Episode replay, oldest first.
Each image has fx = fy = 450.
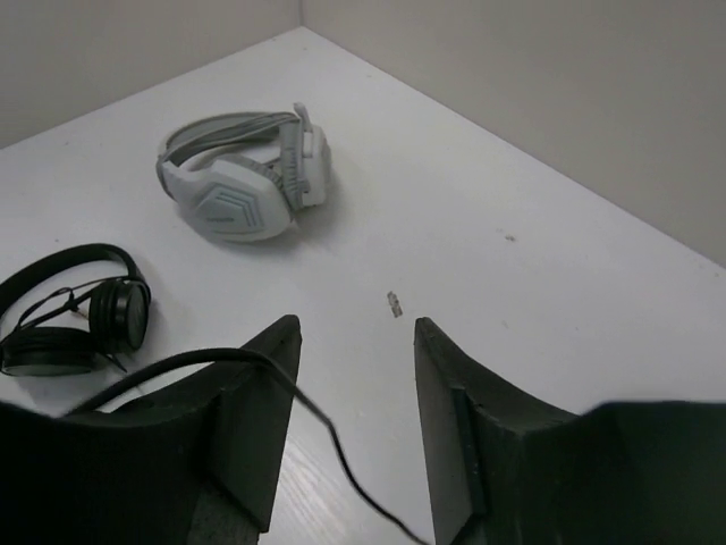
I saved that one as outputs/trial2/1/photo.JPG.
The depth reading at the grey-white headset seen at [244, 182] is 45 centimetres.
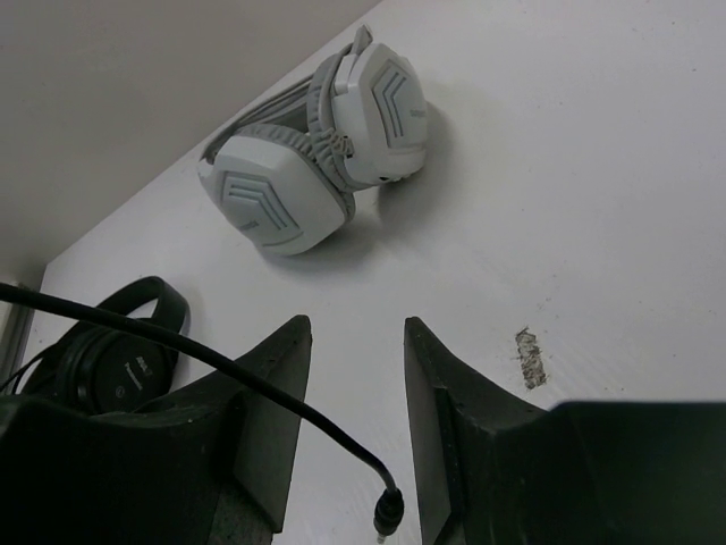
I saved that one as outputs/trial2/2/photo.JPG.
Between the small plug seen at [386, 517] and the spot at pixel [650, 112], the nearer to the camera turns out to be the small plug seen at [386, 517].
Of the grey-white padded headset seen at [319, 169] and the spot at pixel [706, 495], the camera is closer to the spot at pixel [706, 495].
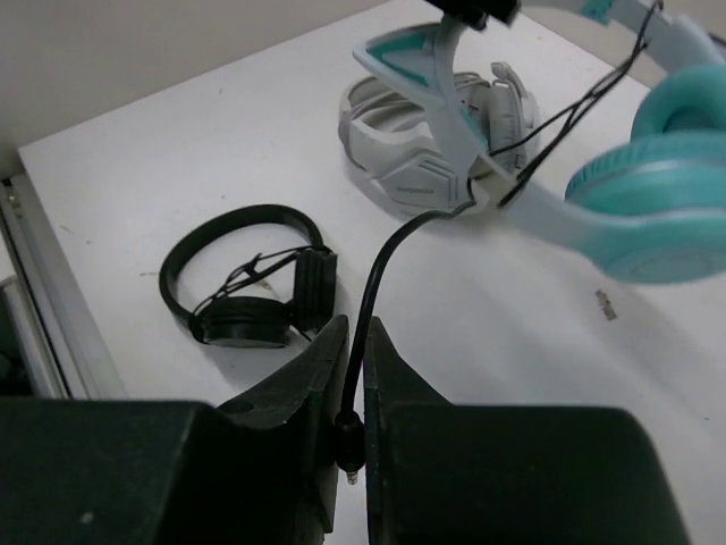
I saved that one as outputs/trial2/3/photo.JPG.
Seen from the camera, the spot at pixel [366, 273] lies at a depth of 42 centimetres.
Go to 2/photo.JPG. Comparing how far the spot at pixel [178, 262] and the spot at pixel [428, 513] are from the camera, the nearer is the spot at pixel [428, 513].
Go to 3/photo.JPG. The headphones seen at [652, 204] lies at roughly 19 centimetres from the camera.
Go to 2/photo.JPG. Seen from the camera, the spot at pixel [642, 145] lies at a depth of 25 centimetres.
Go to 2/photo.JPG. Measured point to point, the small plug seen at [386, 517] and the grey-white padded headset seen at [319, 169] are 19 centimetres apart.
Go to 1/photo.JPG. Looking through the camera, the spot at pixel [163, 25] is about 65 centimetres away.
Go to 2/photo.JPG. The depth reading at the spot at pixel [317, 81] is 27 centimetres.
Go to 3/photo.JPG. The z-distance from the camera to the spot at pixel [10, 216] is 47 centimetres.
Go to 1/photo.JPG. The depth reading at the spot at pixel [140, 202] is 55 centimetres.
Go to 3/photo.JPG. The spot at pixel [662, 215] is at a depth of 19 centimetres.
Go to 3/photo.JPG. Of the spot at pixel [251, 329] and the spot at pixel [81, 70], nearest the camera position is the spot at pixel [251, 329].
